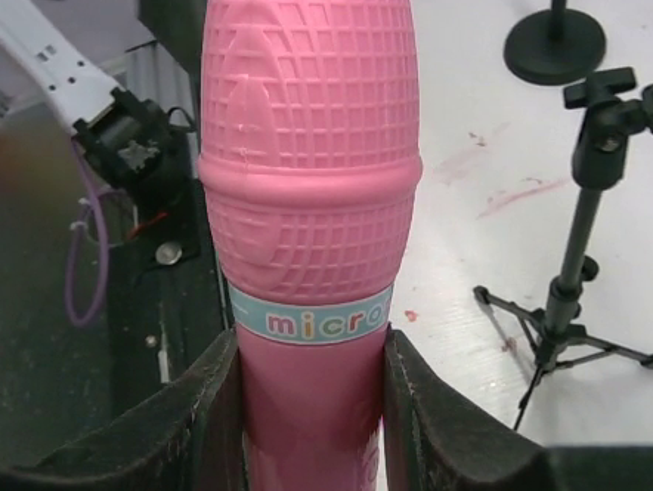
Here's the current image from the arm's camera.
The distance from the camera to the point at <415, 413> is 3.5 inches.
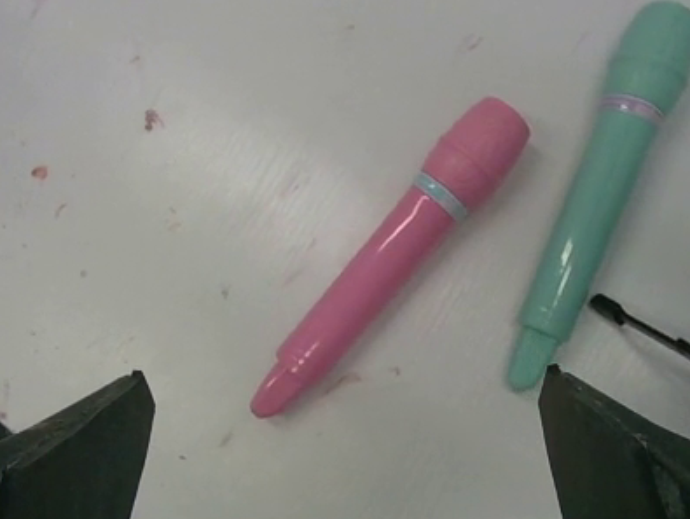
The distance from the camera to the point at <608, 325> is 15.6 inches.
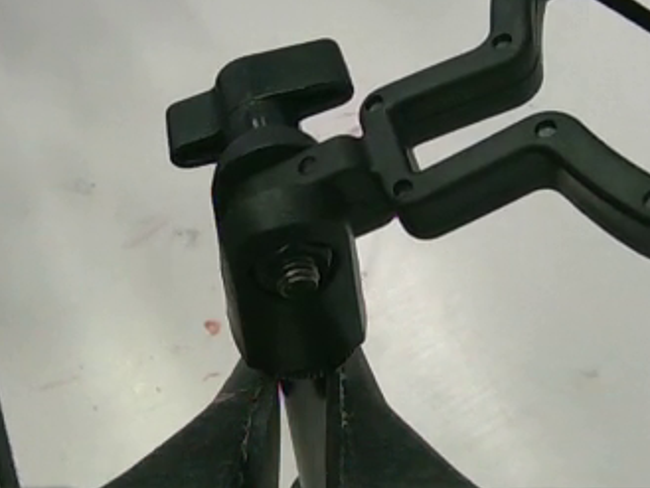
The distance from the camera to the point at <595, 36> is 22.2 inches.
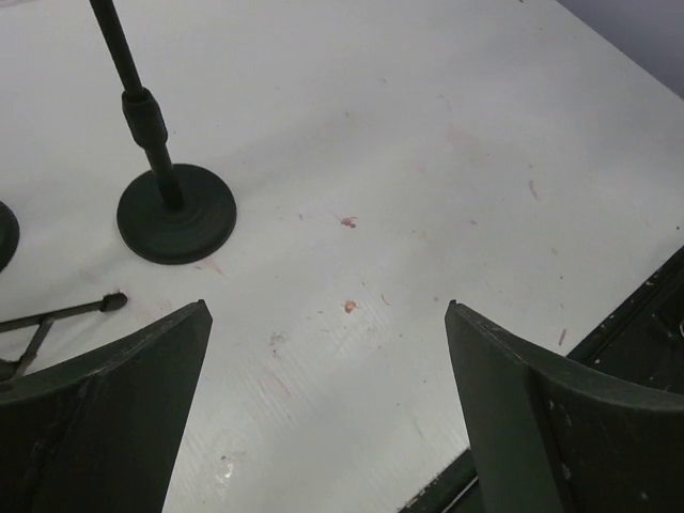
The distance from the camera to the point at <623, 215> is 19.6 inches.
